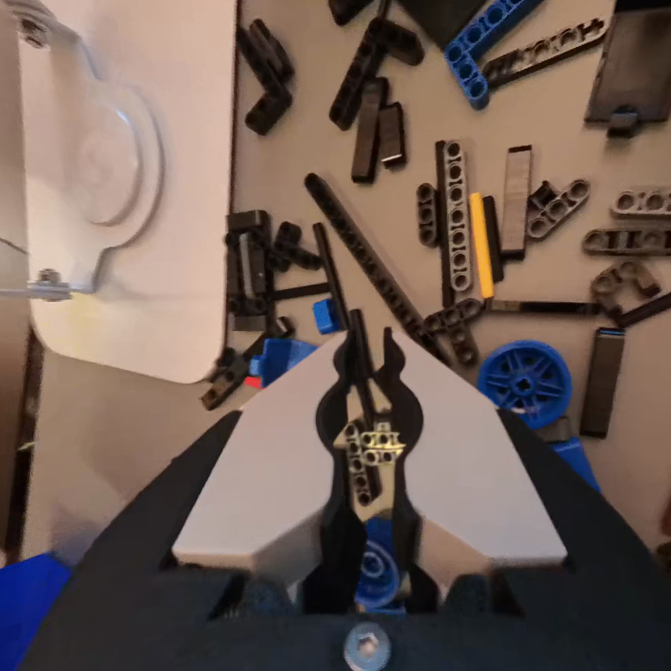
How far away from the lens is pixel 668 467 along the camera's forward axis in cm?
12.3

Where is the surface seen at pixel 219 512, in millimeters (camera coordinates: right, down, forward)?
(-20, 33, 69)

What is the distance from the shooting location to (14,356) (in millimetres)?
315

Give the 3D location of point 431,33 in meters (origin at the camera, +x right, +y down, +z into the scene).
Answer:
(0.038, -0.111, 0.158)

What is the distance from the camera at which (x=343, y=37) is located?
0.589ft

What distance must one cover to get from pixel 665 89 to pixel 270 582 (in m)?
0.17

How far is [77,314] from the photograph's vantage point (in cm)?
26.9

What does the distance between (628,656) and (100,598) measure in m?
0.07

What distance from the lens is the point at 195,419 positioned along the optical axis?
0.23 meters

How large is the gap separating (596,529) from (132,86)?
0.28m

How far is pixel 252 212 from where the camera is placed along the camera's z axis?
19.7 centimetres

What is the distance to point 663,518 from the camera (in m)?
0.12

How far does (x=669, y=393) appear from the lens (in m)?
0.12

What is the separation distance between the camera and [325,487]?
0.07m

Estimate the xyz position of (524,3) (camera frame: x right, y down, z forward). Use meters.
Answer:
(0.064, -0.109, 0.139)
